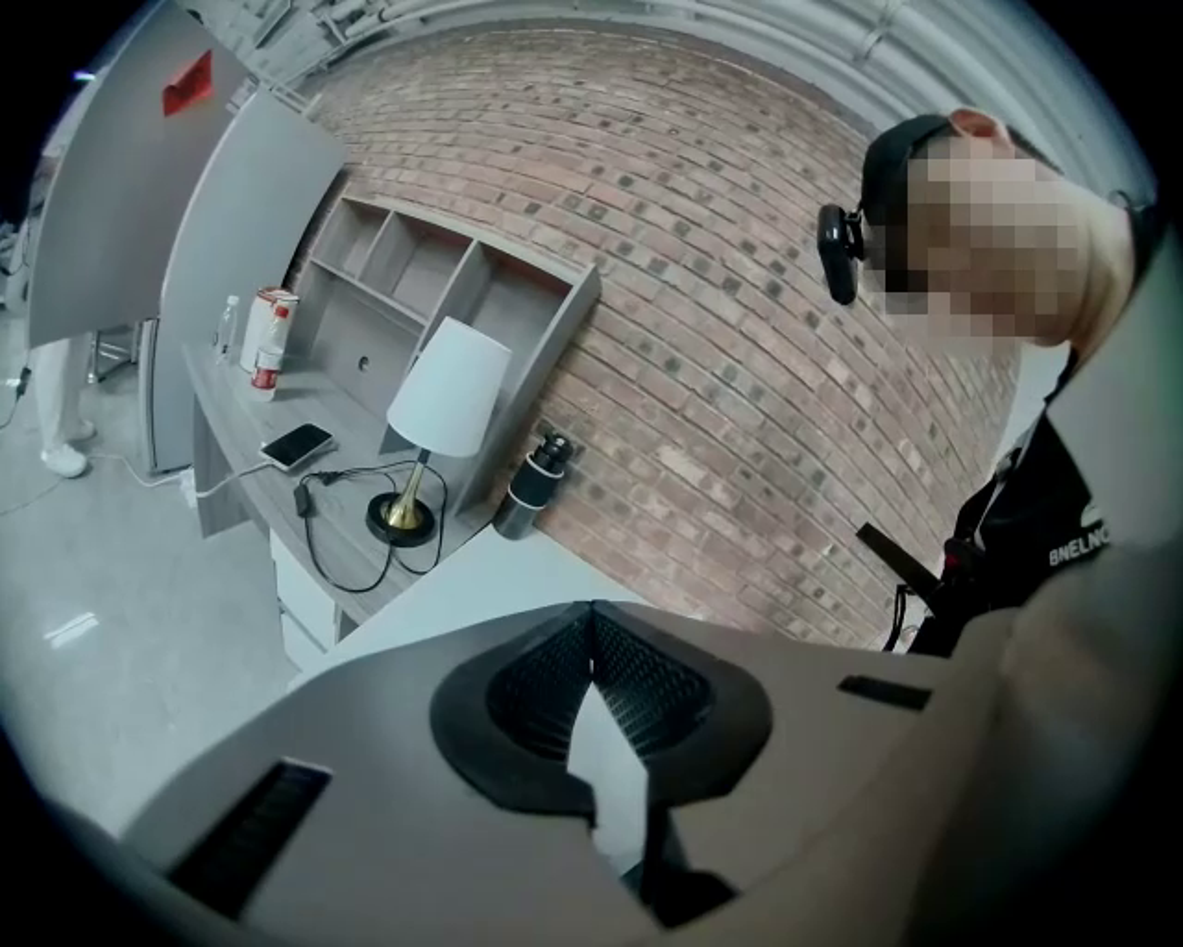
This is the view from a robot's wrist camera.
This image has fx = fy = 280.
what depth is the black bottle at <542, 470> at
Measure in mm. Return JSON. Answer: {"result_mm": 555}
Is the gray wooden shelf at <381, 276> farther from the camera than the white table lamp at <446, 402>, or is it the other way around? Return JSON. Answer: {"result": "gray wooden shelf"}
